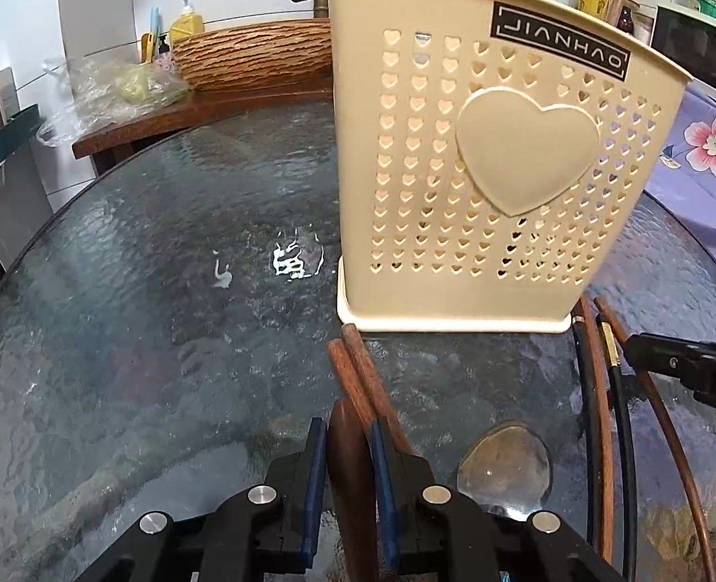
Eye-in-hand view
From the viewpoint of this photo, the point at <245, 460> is 127 millimetres away.
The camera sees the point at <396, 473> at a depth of 83 millimetres.
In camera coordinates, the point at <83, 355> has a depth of 160 millimetres.
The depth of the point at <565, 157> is 109 millimetres.
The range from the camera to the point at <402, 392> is 153 millimetres.
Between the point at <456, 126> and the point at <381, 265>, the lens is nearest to the point at <456, 126>.
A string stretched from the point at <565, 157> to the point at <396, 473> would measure 120 millimetres.
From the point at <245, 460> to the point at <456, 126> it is 145 millimetres.
